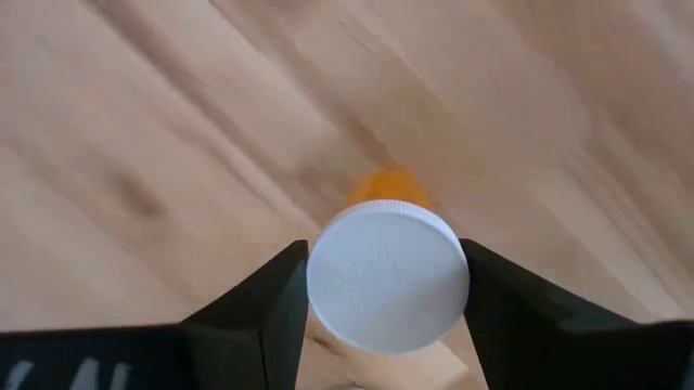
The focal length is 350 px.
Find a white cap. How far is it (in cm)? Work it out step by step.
Location: (388, 275)
Endpoints: (388, 200), (388, 352)
Apparent span = 352 - 200 = 152 px
Actual span ~ 4.2 cm
Depth = focal length * actual span / apparent span = 350 * 4.2 / 152 = 9.7 cm
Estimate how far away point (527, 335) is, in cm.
6.8
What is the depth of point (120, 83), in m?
0.186
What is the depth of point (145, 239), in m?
0.205
